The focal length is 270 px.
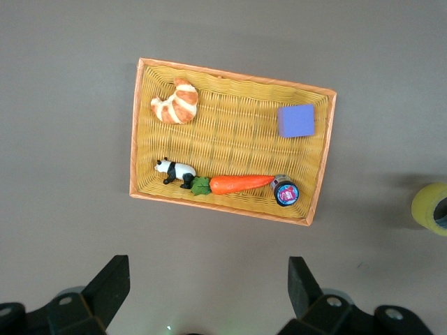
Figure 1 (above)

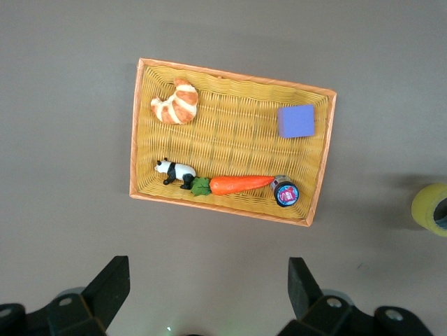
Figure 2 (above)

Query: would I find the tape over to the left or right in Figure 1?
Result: right
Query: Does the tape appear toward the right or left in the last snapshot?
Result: right
